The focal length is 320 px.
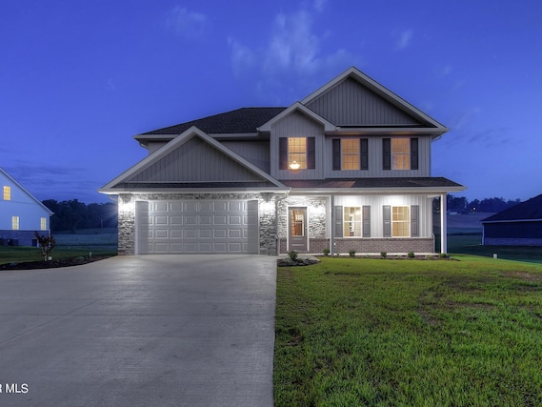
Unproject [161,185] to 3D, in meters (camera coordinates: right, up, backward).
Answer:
(-4.82, 0.81, -14.16)

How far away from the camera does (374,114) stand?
16.9m

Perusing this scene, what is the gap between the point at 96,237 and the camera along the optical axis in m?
50.9

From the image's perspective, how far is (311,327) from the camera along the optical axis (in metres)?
4.93

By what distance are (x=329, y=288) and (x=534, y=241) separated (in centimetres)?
2965

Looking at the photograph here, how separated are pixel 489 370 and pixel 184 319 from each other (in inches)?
176

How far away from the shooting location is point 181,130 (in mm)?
17908

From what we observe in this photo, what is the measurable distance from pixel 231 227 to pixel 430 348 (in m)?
11.0

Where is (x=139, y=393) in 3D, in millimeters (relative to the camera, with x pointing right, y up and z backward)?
(-1333, -1927, -3270)

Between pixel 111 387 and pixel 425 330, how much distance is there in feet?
14.0

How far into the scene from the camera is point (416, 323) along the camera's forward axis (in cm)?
506

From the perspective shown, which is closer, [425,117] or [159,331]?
[159,331]

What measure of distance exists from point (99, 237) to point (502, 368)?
56.1 m

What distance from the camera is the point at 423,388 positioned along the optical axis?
124 inches

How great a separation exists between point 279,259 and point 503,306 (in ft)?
26.4

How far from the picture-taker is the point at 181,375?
363cm

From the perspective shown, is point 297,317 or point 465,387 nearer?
point 465,387

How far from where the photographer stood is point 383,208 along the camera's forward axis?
15838mm

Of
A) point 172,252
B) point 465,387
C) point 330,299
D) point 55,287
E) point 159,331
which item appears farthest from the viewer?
point 172,252

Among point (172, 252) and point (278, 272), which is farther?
point (172, 252)

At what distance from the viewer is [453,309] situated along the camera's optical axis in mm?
5928

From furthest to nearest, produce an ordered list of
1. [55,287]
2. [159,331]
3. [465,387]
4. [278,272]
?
[278,272]
[55,287]
[159,331]
[465,387]

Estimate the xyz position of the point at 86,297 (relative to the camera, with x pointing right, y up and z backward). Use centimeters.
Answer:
(-409, -209, -717)
